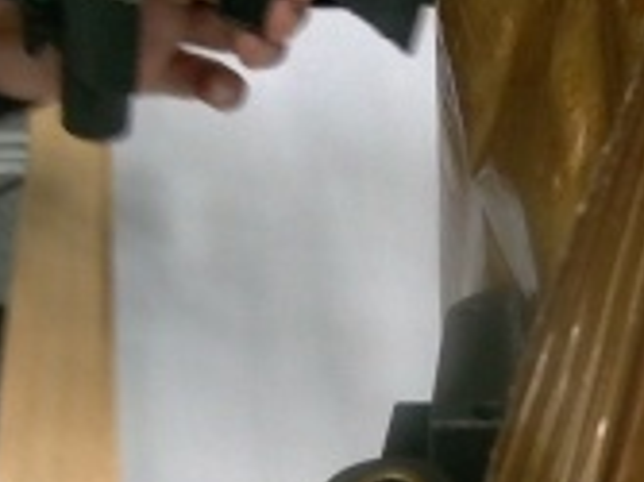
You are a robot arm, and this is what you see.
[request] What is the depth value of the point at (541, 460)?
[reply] Around 65 millimetres
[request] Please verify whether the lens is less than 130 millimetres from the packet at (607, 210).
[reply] Yes
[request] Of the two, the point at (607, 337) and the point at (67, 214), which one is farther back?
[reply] The point at (67, 214)
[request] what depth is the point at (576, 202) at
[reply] Around 75 millimetres
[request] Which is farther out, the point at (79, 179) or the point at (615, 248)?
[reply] The point at (79, 179)
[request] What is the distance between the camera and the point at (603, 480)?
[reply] Around 63 millimetres
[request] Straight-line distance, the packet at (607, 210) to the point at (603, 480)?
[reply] Around 22 millimetres
